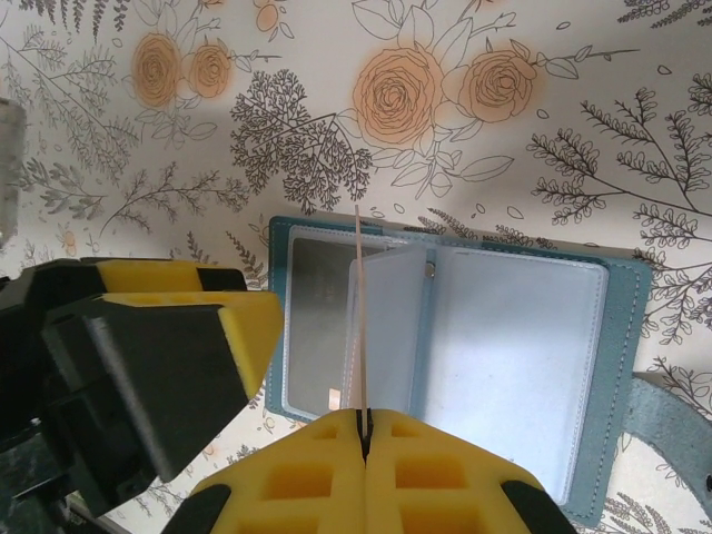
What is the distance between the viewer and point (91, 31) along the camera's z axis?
261 millimetres

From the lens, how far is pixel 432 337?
18.0 cm

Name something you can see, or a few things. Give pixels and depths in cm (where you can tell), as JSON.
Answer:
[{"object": "thin pale plastic card", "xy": [363, 345]}, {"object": "open teal-blue folding wallet", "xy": [523, 356], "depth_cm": 16.4}]

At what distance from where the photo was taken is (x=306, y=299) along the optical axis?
20.4 centimetres

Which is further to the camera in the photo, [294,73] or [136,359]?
[294,73]

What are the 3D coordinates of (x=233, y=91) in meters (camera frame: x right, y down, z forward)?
(-0.064, -0.089, 0.219)

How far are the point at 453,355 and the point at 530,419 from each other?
0.04 m

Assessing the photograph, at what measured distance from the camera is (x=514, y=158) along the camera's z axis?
0.539 ft

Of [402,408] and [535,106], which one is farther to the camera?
[402,408]

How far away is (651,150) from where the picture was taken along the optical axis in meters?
0.14

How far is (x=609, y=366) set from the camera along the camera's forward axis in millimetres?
153

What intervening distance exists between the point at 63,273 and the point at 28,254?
0.688ft

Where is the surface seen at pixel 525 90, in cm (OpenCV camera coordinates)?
(6.1, -6.5, 15.9)

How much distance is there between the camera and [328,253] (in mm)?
196

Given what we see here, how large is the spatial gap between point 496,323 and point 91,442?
0.14m

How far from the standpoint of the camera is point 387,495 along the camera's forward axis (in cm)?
6.0

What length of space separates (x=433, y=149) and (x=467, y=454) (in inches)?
5.25

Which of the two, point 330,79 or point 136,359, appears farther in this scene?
point 330,79
